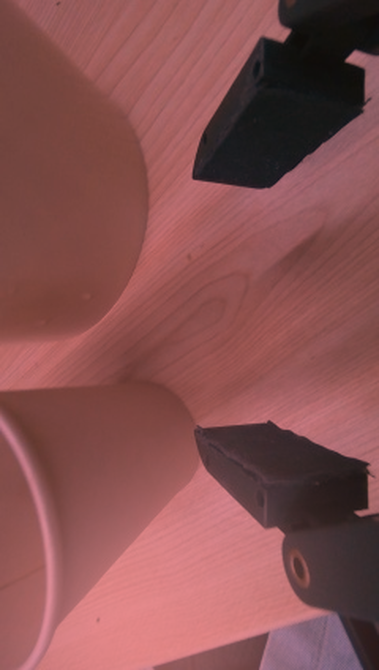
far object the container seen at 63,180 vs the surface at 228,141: the container seen at 63,180
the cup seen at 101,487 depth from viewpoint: 89 mm
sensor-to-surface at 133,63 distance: 159 mm
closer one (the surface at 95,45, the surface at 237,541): the surface at 237,541
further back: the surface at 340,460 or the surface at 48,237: the surface at 48,237
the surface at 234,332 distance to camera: 139 mm
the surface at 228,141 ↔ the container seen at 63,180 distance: 63 mm
